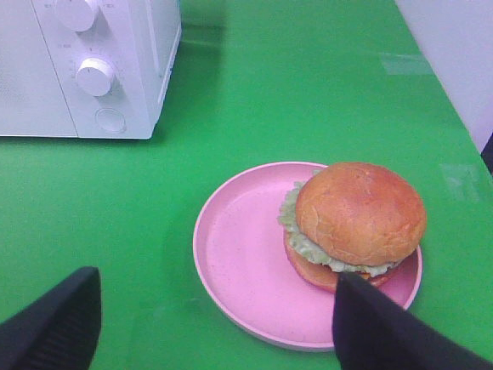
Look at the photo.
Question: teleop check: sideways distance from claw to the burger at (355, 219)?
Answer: Maybe 10.9 cm to the right.

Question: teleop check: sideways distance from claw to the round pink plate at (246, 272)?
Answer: Maybe 3.0 cm to the right.

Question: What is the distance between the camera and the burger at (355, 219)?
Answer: The depth is 33.3 cm.

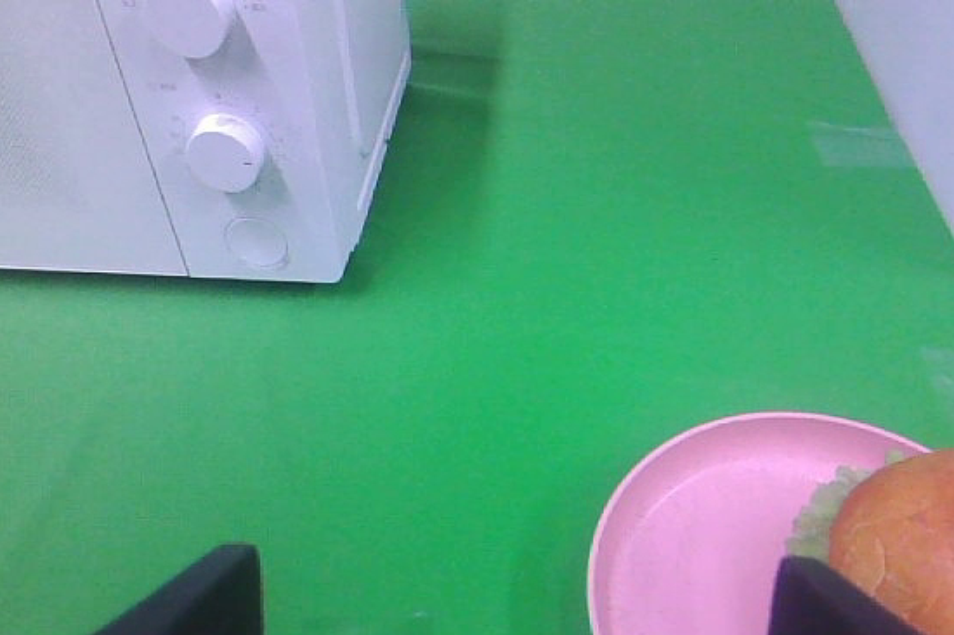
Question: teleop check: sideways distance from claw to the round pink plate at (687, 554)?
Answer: Maybe 8.2 cm to the right.

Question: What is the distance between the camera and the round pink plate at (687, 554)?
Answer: The depth is 40.7 cm.

